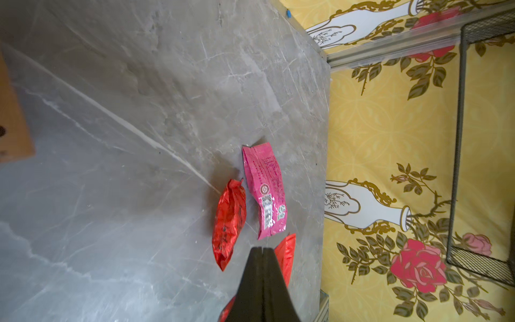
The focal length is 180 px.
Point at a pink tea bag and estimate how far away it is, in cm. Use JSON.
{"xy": [263, 175], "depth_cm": 26.6}
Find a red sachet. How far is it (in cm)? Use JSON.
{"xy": [231, 210], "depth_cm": 21.0}
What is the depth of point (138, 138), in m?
0.17
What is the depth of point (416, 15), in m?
0.39
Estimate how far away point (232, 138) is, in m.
0.26
